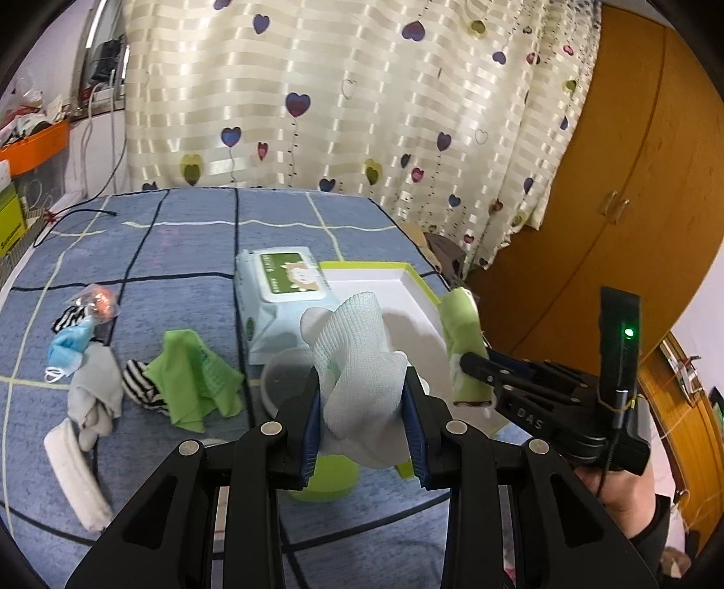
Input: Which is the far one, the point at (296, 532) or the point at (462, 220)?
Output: The point at (462, 220) is the more distant one.
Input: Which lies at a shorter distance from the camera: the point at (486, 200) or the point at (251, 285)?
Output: The point at (251, 285) sits closer.
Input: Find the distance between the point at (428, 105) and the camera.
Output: About 59.0cm from the camera.
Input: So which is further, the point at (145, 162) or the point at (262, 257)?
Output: The point at (145, 162).
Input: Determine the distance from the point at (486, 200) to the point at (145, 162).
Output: Around 102.5cm.
